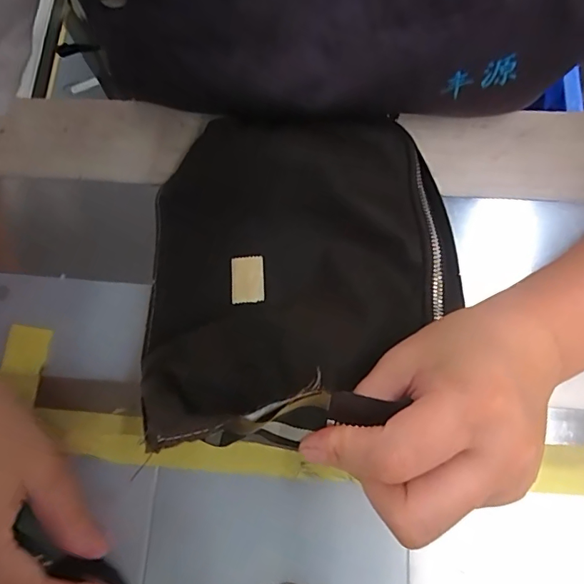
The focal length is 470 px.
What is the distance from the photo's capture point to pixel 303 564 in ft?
0.764

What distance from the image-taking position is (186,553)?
0.778 feet

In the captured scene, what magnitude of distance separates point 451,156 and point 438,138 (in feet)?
0.049

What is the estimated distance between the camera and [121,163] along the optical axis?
315 mm

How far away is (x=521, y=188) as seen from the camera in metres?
0.291

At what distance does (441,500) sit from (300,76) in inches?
8.55

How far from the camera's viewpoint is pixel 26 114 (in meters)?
0.324

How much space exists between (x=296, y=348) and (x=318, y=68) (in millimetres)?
151

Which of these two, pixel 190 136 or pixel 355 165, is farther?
pixel 190 136

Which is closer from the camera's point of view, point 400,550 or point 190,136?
point 400,550

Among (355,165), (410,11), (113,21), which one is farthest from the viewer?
(355,165)

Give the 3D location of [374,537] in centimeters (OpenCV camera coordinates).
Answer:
(4.2, 12.4, 23.5)

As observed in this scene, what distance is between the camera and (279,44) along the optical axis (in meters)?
0.246

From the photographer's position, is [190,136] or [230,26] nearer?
[230,26]

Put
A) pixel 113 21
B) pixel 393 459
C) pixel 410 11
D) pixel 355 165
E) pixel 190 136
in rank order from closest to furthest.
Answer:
pixel 393 459 → pixel 410 11 → pixel 113 21 → pixel 355 165 → pixel 190 136

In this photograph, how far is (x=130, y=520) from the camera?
0.784ft

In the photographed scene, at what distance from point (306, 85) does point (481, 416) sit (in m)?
0.195

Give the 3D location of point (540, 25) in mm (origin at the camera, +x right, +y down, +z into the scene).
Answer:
(121, -130, 227)

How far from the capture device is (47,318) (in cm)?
27.3

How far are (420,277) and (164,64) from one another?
189mm

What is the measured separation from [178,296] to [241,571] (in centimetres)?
14.6

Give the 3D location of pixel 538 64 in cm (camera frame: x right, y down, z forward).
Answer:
(12.9, -11.9, 24.4)

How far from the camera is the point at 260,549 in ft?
0.774
